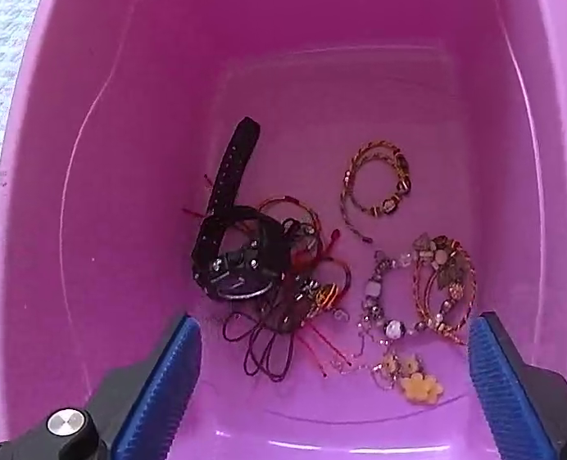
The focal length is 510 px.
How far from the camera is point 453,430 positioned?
0.311 m

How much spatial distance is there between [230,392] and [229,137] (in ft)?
0.632

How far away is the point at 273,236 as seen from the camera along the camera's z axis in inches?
12.72

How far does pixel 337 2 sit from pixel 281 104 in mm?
93

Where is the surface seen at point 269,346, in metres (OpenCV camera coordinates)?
(-0.010, 0.082, 0.348)

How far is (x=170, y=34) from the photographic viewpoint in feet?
1.068

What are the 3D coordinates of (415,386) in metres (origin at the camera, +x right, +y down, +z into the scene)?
(0.086, 0.106, 0.319)

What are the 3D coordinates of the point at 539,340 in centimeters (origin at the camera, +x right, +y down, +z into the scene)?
(10.2, 4.6, 18.2)

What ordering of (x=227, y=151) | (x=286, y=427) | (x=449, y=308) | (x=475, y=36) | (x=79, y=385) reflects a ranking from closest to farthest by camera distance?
1. (x=79, y=385)
2. (x=475, y=36)
3. (x=449, y=308)
4. (x=286, y=427)
5. (x=227, y=151)

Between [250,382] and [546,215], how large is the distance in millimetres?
246

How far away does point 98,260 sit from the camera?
273 mm

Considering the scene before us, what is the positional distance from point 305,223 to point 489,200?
129mm

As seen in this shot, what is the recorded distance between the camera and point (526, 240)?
0.681 ft

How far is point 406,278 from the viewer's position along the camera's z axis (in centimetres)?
33.4

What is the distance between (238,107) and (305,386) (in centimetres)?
21.7

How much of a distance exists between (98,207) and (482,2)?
0.815 ft

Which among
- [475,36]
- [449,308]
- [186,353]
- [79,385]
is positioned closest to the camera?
[186,353]

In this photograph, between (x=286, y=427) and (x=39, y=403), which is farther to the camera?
(x=286, y=427)

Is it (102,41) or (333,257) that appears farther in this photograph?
(333,257)

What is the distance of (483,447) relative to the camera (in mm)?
267

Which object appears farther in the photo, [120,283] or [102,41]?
[120,283]

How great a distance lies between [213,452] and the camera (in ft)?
1.116

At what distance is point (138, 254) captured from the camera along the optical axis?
0.312 meters
